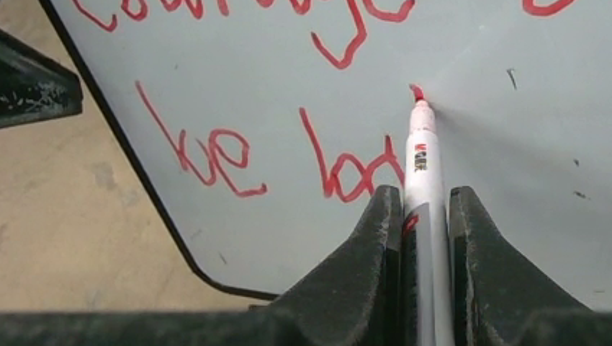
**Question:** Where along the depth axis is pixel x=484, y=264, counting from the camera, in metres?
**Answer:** 0.091 m.

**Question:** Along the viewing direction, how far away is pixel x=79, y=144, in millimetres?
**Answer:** 518 mm.

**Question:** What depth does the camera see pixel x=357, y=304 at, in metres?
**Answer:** 0.082 m.

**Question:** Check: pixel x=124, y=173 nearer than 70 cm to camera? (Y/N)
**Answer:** Y.

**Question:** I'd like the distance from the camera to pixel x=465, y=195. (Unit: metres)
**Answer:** 0.132 m.

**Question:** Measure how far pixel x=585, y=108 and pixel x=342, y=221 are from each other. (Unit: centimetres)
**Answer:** 11.8 cm.

